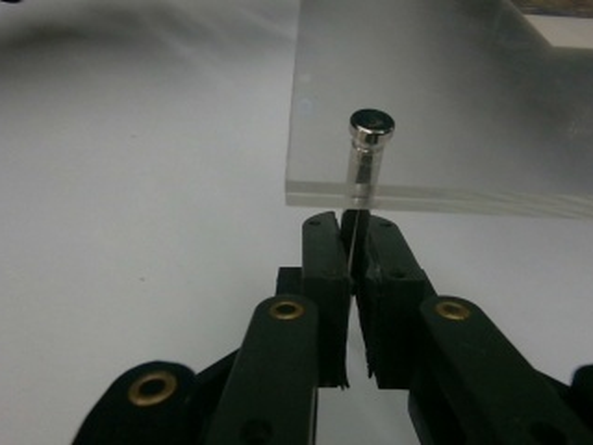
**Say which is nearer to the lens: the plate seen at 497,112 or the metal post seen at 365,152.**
The metal post.

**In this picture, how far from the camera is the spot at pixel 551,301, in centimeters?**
13.2 cm.

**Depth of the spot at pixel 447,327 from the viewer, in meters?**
0.065 m.

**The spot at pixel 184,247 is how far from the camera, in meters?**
0.147 m.

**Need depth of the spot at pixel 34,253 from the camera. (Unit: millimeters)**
147 mm.

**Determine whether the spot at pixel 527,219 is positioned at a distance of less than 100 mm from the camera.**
No.

